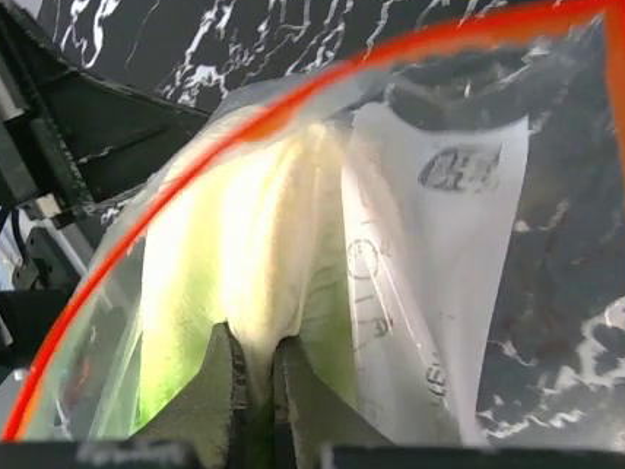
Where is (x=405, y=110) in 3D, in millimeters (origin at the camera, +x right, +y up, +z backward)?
(49, 65, -311)

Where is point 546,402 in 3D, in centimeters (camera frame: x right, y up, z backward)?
(10.6, -7.6, -26.3)

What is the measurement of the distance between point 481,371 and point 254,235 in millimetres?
193

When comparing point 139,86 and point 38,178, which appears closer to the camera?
point 38,178

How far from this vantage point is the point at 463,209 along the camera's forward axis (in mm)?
286

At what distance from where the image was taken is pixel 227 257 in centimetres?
13.3

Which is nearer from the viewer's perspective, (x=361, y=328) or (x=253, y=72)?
(x=361, y=328)

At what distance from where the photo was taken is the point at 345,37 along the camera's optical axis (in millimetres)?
336

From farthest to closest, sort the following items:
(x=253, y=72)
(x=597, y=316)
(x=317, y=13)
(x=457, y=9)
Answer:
(x=253, y=72) > (x=317, y=13) > (x=457, y=9) > (x=597, y=316)

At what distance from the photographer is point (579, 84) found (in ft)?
0.870

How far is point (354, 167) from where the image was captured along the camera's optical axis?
0.139 metres

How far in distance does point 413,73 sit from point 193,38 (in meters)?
0.178

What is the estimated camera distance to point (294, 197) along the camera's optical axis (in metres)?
0.131

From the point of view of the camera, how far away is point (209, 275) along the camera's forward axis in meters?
0.135

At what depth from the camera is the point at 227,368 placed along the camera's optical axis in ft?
0.355

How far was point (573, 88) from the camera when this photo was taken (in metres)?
0.266

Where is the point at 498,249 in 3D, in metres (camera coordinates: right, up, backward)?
(0.088, -0.007, -0.280)

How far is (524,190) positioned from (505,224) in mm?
18

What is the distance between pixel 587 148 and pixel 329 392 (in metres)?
0.211

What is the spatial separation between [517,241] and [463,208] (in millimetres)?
30

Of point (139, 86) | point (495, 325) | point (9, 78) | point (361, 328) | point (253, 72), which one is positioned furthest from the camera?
point (139, 86)

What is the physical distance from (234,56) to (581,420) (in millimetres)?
293

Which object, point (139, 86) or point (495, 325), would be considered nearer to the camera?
point (495, 325)
